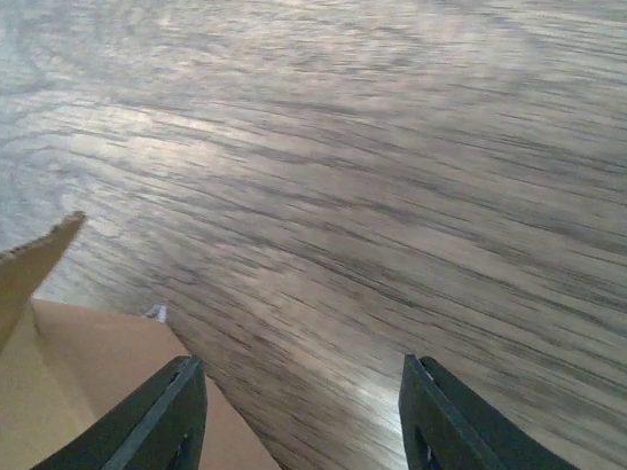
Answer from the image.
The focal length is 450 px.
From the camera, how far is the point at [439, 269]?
~0.127 meters.
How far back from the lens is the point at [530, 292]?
~0.117 meters.
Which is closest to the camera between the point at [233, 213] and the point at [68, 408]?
The point at [68, 408].
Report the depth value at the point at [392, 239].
~0.134 meters.
